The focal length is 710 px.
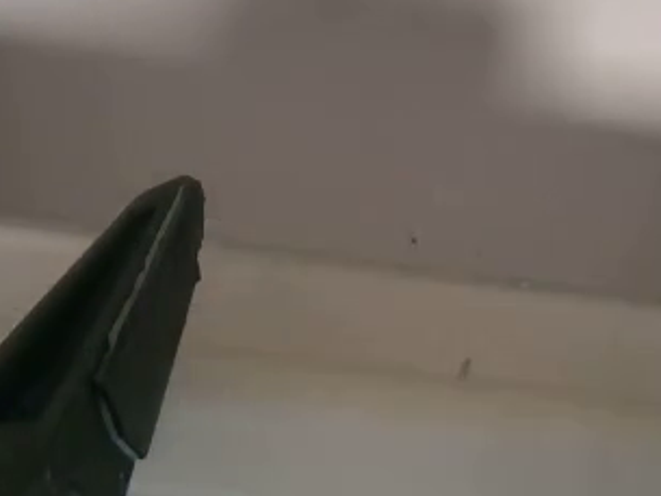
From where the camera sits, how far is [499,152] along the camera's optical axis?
289 millimetres

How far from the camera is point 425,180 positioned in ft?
0.964

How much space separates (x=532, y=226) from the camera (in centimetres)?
29.2

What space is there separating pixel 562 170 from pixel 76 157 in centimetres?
20.2

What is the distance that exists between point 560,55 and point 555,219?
0.069 m

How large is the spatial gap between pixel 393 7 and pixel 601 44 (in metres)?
0.087

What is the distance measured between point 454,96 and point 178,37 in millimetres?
115

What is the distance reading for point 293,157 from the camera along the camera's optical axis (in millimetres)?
298

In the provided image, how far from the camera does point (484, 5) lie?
280 millimetres

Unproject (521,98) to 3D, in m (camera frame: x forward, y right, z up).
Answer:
(0.283, 0.079, 0.062)

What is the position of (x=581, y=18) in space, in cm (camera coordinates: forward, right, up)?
(27.5, 10.3, 9.4)

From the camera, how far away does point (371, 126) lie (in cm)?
29.3

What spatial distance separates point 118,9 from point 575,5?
18.6 cm

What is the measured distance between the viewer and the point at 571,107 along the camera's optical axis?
28.2 cm

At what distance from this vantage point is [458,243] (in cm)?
29.6

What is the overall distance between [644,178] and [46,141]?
25.0 cm

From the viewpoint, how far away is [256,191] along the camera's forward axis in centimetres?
30.0

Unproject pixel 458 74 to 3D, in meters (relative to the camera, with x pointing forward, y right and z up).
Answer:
(0.286, 0.053, 0.072)
